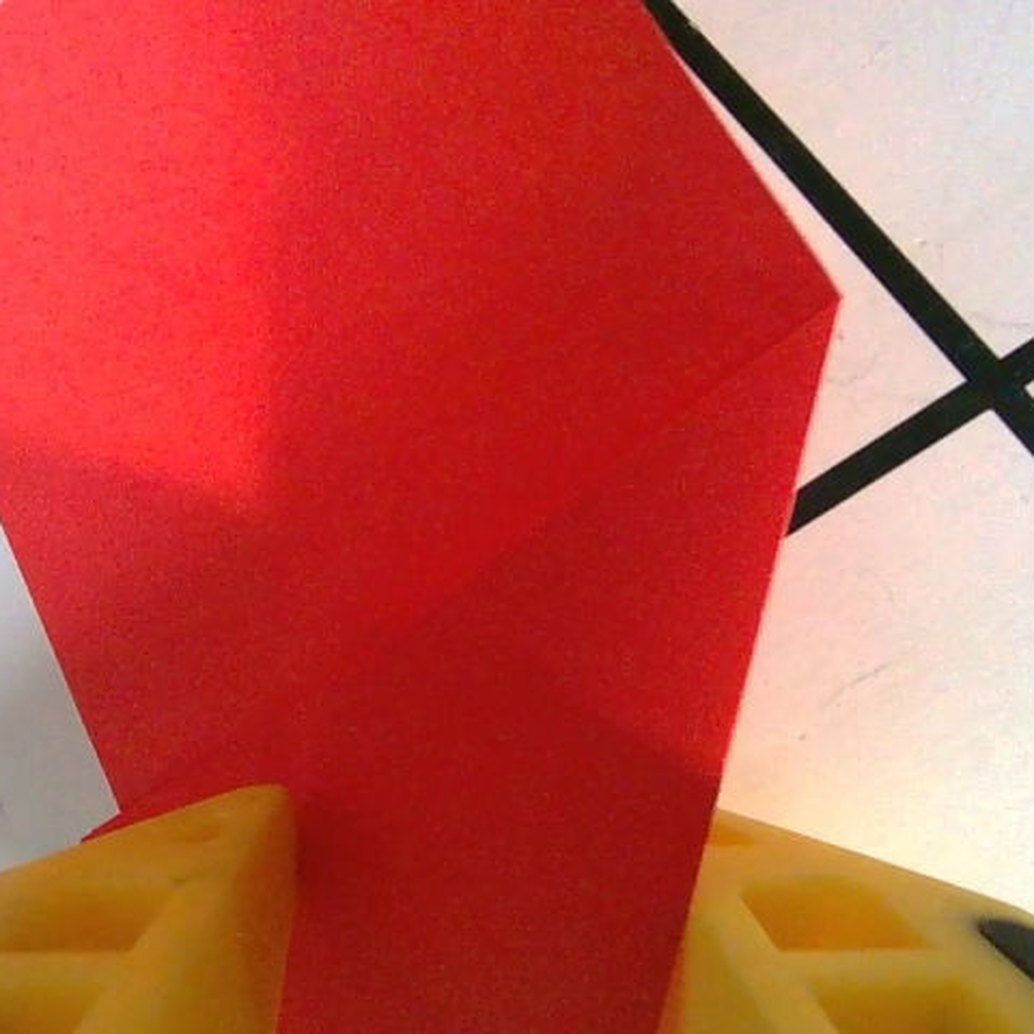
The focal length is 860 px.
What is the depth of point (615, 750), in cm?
8.8
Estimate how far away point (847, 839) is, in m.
0.093
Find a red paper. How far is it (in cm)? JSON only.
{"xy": [380, 339], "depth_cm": 10.4}
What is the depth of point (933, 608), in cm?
9.3
